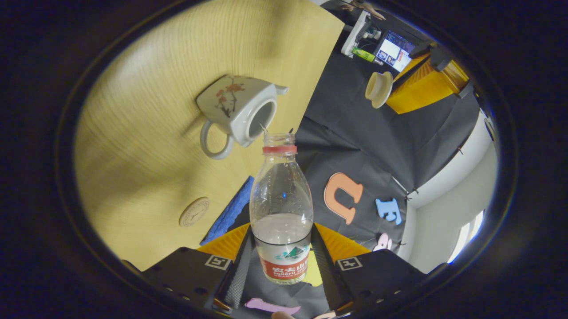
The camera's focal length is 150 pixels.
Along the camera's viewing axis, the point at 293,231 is 11.0cm out.
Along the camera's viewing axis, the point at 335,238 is 10.6cm out.
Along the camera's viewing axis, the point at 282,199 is 11.1cm out.
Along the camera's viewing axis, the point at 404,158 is 75.0cm out.
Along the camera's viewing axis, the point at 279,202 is 11.1cm out.
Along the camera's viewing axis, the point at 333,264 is 7.1cm out.
